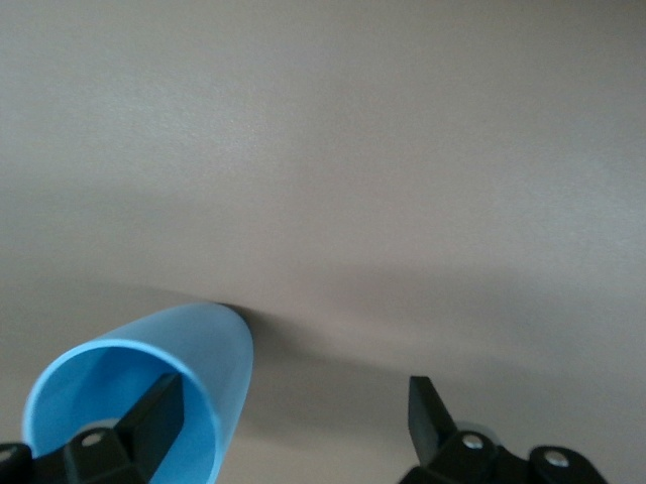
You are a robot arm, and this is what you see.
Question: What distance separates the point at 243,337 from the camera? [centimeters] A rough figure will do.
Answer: Depth: 23 centimeters.

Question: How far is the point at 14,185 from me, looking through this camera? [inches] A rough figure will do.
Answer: About 10 inches from the camera.

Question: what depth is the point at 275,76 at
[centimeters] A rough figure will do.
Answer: Approximately 23 centimeters.

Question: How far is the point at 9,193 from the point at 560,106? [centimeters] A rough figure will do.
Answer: Around 35 centimeters.

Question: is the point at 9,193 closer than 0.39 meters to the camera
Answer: Yes.

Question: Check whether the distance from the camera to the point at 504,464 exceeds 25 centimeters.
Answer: No.

